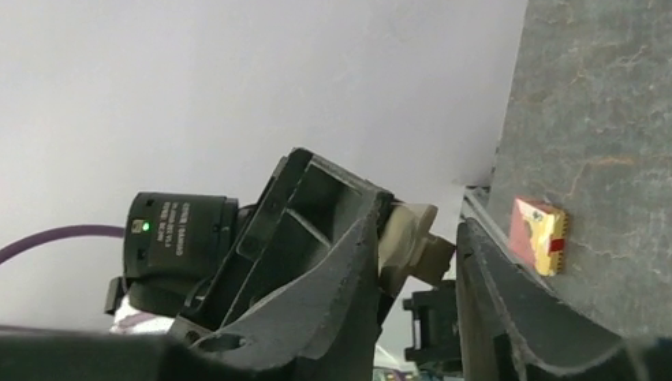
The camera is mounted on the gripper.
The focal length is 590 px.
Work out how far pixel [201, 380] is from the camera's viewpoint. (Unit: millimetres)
around 42 mm
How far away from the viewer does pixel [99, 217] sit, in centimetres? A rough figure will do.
around 84 cm
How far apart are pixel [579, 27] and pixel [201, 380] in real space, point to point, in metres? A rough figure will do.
around 0.62 m
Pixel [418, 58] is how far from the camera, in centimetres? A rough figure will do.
around 80 cm
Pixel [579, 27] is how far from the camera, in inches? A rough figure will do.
around 22 in
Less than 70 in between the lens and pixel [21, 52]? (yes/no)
yes
